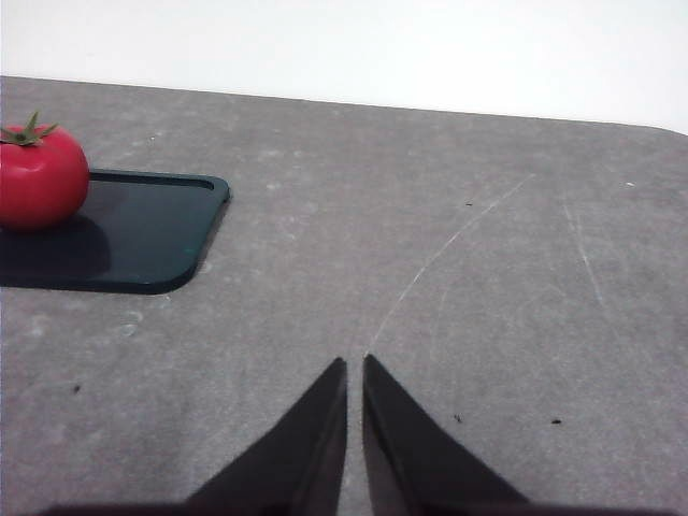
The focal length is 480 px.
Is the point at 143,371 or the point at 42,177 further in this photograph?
the point at 42,177

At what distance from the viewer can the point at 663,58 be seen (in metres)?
0.649

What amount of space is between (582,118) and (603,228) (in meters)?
0.324

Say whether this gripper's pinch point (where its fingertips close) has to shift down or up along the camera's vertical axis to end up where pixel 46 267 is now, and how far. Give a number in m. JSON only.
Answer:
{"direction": "up", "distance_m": 0.023}

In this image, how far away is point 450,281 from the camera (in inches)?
13.94

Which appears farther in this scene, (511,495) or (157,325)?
(157,325)

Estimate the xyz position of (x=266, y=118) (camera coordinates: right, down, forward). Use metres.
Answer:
(-0.109, -0.175, 0.614)

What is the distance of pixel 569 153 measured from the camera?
1.971 ft

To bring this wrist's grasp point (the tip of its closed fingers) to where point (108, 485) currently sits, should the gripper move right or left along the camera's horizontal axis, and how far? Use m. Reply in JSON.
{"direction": "left", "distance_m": 0.106}

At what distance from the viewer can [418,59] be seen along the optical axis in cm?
65.2

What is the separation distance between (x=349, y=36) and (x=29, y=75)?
442mm

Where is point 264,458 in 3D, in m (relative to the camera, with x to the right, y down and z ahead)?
(-0.014, 0.032, 0.077)

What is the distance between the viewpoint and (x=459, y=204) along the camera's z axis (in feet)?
1.503

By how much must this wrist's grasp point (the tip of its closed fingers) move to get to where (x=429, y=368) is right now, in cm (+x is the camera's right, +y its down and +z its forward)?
(4.4, 3.5, 15.8)

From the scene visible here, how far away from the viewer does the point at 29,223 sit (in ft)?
1.122

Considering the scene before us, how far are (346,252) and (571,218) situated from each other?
22.5cm

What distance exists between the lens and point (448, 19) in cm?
62.4

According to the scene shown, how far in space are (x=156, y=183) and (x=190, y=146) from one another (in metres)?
0.095

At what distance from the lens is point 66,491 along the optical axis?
205 mm

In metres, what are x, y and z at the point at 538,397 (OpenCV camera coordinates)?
(0.103, 0.078, 0.269)

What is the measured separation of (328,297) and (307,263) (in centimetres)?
4.1

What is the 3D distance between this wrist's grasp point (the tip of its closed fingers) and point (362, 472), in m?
0.121

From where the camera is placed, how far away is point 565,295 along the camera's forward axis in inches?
13.83

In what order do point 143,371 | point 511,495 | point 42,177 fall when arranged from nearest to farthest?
point 511,495 < point 143,371 < point 42,177

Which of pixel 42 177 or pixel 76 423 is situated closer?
pixel 76 423

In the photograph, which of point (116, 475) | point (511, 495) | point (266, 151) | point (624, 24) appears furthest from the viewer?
point (624, 24)

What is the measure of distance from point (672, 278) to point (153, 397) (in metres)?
0.380
